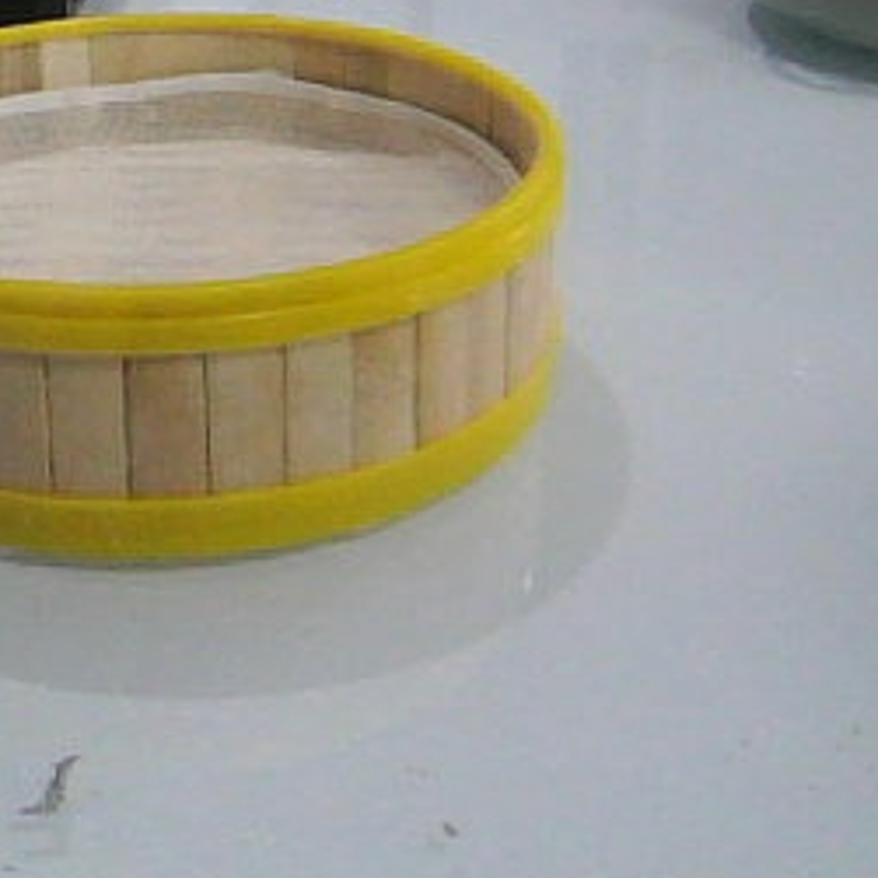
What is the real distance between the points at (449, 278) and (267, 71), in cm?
18.8
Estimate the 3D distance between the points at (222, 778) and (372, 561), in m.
0.081
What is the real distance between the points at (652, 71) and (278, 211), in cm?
27.5
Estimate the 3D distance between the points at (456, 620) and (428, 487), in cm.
4.2
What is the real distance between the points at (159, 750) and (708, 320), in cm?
24.2
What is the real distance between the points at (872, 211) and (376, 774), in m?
0.334
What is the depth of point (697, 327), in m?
0.513
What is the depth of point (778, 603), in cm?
39.1
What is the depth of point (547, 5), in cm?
82.6
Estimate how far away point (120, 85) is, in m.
0.576
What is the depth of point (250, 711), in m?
0.360
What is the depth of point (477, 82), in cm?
52.2
